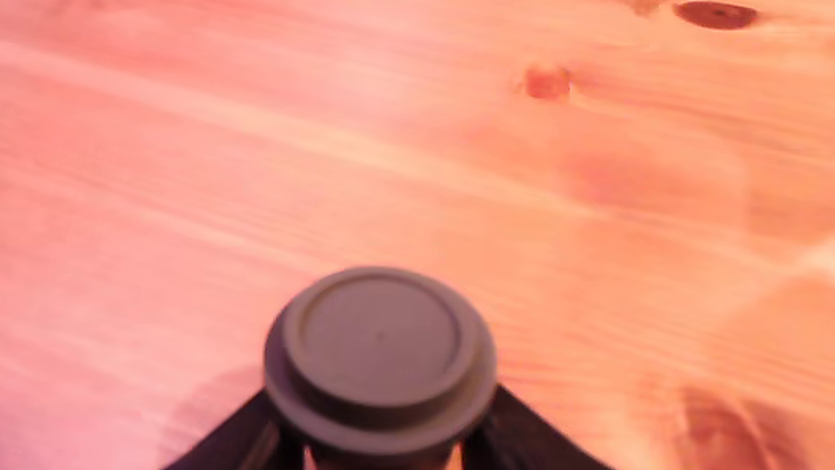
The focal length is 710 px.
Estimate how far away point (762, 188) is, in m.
0.199
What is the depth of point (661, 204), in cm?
19.4
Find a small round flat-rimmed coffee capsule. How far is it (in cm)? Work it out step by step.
Position in the image: (381, 359)
Edges: (269, 334), (493, 393)
Size in pixels = √((493 - 269)² + (393 - 334)²) = 232 px
True size ≈ 3.6 cm
Distance from the camera = focal length × true size / size in pixels = 710 × 3.6 / 232 = 11.0 cm
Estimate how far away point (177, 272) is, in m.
0.177
